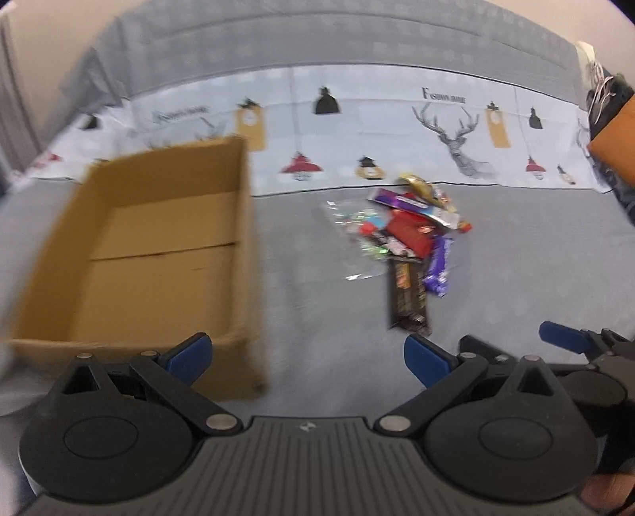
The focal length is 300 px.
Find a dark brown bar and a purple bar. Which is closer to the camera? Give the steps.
Dark brown bar: pixel (408, 302), depth ≈ 36.4 cm
Purple bar: pixel (439, 266), depth ≈ 40.4 cm
Compare the depths: 36.4 < 40.4
Closer to the camera: dark brown bar
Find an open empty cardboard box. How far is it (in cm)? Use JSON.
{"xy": [159, 257], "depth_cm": 39.5}
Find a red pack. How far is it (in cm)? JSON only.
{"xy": [408, 234], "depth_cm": 44.3}
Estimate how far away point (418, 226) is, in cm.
47.1
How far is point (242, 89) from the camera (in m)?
0.553
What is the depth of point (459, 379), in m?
0.076
